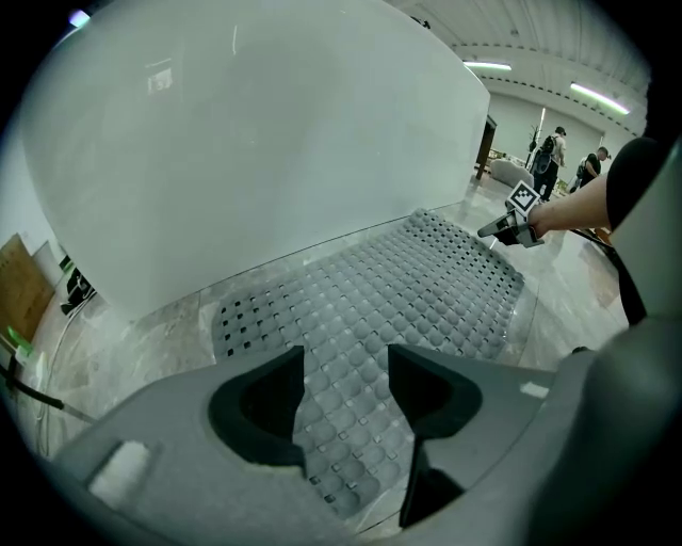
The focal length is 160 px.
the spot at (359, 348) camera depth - 8 inches
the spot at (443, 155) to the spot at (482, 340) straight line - 21 inches
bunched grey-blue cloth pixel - not in view
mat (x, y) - (405, 288)
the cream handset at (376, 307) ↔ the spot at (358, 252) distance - not in frame
